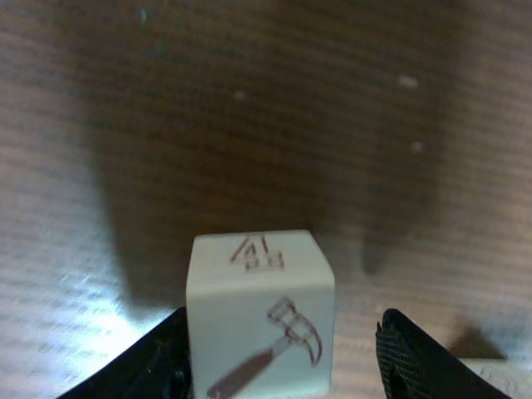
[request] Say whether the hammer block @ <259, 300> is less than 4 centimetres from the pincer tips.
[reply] yes
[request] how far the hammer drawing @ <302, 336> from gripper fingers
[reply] 2.1 centimetres
